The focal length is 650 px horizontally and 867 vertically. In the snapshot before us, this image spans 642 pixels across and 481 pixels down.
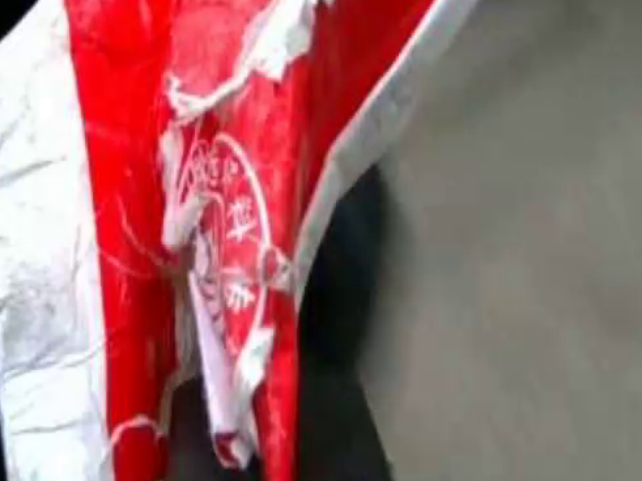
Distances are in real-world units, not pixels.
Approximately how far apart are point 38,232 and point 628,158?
80.6 cm

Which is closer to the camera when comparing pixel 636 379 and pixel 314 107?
pixel 314 107

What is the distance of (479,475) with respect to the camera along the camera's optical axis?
0.51 m

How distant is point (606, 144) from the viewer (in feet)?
2.75

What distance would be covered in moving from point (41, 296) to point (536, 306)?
58.8 centimetres

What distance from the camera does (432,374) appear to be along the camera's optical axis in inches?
23.09

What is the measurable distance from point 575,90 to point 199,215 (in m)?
0.92

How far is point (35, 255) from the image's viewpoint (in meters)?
0.11

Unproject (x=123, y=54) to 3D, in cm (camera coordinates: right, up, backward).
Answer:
(-3.6, 2.6, -11.6)

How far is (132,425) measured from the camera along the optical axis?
11.2 cm

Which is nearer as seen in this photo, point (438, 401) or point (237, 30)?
point (237, 30)

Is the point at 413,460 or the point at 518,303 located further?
the point at 518,303

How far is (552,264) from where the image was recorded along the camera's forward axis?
0.69m

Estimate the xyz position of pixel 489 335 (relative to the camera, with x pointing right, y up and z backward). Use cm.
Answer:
(15.0, -6.6, -61.8)

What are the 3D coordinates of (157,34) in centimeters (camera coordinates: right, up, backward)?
(-3.0, 2.8, -11.7)

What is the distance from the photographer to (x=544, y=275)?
2.210 feet

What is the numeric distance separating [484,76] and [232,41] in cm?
94.1

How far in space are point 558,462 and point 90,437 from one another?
18.62 inches

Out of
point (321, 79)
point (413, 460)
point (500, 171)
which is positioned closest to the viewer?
point (321, 79)

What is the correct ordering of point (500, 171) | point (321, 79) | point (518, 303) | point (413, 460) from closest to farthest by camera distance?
point (321, 79), point (413, 460), point (518, 303), point (500, 171)

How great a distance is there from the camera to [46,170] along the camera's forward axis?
0.370 feet

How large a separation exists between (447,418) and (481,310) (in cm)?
12.0

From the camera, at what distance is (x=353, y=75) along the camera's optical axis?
11.0cm
